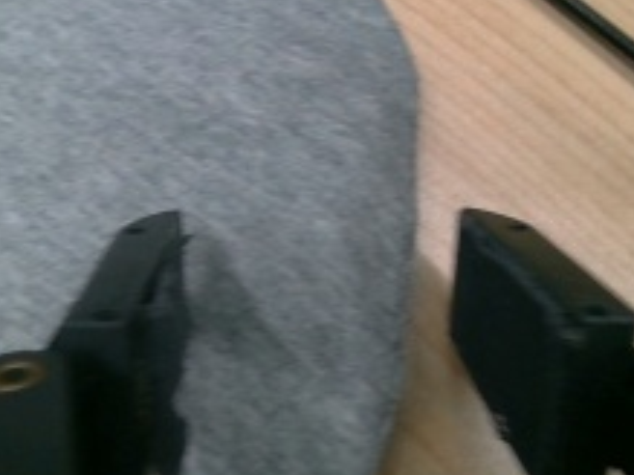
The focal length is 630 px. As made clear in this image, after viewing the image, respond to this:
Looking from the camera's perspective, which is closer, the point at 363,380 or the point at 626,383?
the point at 626,383

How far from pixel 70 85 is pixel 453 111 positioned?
0.250 feet

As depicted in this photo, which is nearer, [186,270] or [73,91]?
[186,270]

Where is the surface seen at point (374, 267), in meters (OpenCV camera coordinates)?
(0.010, 0.005, 0.113)

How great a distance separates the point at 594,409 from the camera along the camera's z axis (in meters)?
0.071

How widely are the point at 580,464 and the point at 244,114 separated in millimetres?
82

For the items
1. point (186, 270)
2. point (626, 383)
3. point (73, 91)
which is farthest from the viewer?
point (73, 91)

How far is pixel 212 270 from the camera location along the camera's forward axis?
0.345 feet

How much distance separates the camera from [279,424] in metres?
0.103

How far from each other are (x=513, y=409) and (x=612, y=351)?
1.5cm

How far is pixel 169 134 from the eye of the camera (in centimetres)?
11.9

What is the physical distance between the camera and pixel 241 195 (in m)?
0.115

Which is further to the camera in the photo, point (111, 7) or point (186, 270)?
point (111, 7)

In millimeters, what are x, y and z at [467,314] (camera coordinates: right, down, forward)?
(21, 11, 90)

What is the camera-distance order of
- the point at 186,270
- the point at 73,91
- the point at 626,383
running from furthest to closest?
1. the point at 73,91
2. the point at 186,270
3. the point at 626,383

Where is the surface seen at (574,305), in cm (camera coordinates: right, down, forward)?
(2.7, 0.7, 6.9)

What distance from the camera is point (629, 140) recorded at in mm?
124

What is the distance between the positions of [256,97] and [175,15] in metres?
0.026

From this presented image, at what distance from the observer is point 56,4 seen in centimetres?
12.3

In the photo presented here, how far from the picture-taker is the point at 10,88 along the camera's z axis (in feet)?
0.359

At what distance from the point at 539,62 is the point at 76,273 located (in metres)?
0.098

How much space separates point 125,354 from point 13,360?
11mm

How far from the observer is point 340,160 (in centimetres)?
12.0
